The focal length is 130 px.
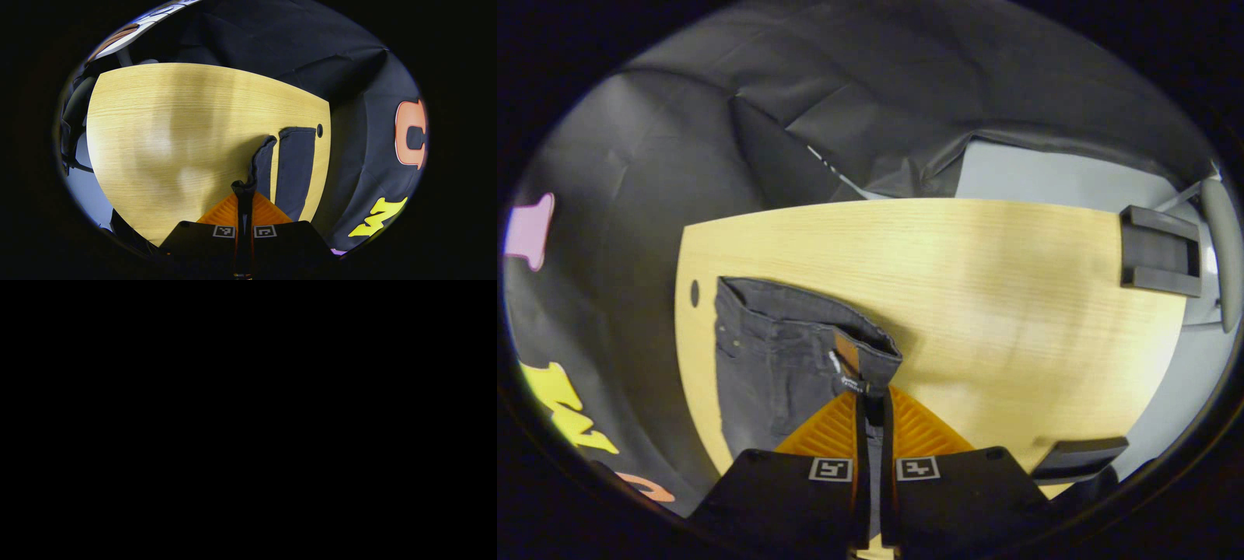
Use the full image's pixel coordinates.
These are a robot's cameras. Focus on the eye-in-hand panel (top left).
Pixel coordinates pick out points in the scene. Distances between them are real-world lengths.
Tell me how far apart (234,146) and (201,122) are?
0.07 meters

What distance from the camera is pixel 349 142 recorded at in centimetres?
38.5

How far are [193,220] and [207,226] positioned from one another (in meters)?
0.18

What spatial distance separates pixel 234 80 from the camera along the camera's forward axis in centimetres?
21.0

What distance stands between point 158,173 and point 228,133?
144 mm

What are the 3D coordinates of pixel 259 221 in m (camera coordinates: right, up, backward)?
(0.010, -0.073, -0.080)

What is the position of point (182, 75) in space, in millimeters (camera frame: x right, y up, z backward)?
(-107, 123, -156)

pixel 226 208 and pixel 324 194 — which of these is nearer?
pixel 226 208

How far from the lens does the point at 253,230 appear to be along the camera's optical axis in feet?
0.20

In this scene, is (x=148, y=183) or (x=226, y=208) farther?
(x=148, y=183)

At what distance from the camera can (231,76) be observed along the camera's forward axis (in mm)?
205

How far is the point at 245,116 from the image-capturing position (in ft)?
0.76

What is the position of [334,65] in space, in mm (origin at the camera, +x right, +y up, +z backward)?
(384, 382, -340)

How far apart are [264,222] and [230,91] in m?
0.22

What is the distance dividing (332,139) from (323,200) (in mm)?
350

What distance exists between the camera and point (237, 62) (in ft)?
1.94

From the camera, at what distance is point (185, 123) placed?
0.567 ft

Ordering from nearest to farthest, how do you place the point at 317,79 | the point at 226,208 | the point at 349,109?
the point at 226,208, the point at 349,109, the point at 317,79

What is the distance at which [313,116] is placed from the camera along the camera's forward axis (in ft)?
1.21

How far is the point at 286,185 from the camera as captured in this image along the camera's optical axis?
0.32 m

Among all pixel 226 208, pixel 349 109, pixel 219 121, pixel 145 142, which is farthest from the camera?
pixel 349 109

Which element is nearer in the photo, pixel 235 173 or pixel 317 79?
pixel 235 173

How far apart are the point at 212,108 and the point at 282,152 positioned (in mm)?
195
